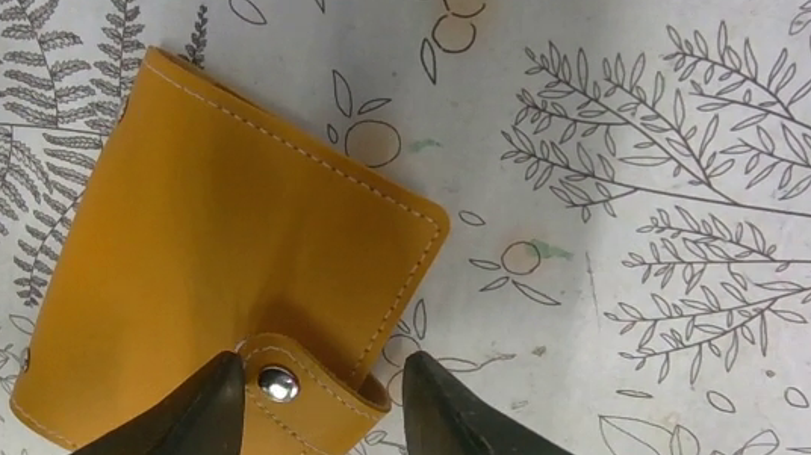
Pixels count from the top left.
(1) How far do I need to slide sideways to line up with the wallet at (250, 248) in centimeters? Tell me briefly.
Solution: 1.7 centimeters to the left, more or less.
(2) Teleop check — nudging the hand 1 centimeter forward, would it still be short of the wallet at (250, 248)?
Solution: yes
